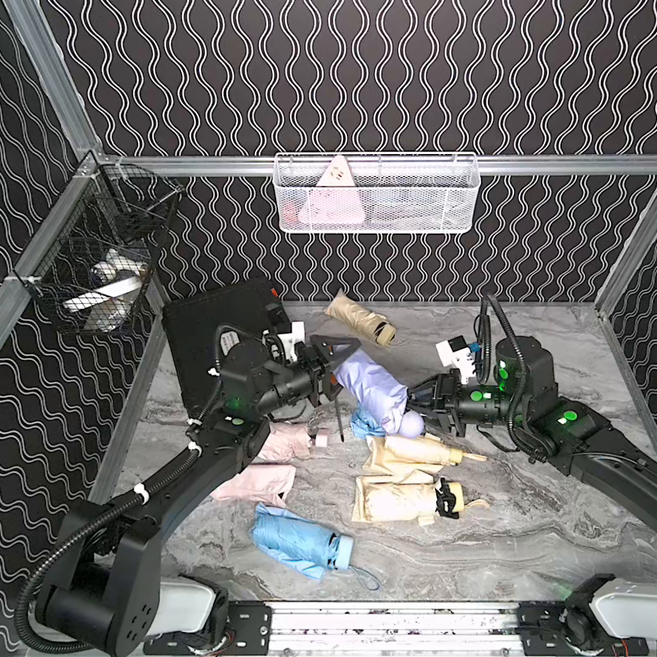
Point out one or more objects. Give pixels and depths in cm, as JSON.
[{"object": "beige umbrella with wooden handle", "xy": [380, 498], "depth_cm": 85.8}, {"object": "pink umbrella sleeve", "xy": [271, 483], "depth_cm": 87.3}, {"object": "black wire basket", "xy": [91, 268], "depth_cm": 85.6}, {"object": "aluminium front rail", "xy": [301, 633], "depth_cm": 76.9}, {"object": "pink triangle card", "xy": [334, 200], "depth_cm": 88.3}, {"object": "white roll in basket", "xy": [115, 276], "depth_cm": 86.7}]
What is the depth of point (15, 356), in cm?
74.2
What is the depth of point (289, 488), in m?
0.890
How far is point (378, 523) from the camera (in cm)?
86.9
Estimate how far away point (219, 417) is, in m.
0.649
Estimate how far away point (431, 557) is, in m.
0.835
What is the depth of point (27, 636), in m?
0.400
